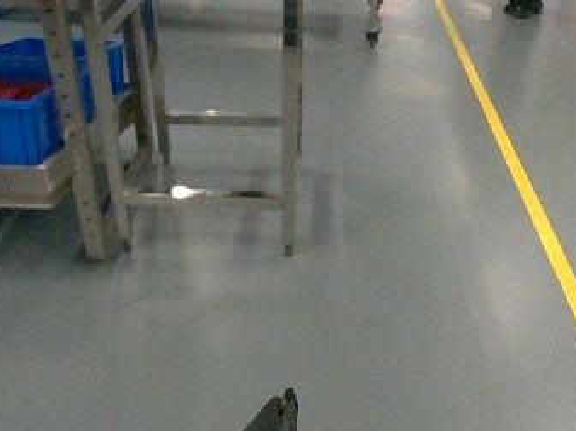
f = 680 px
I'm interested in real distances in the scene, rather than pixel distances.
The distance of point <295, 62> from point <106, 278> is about 0.78 metres.
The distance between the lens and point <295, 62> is 1.72 metres.
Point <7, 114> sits 1.64 metres from the camera.
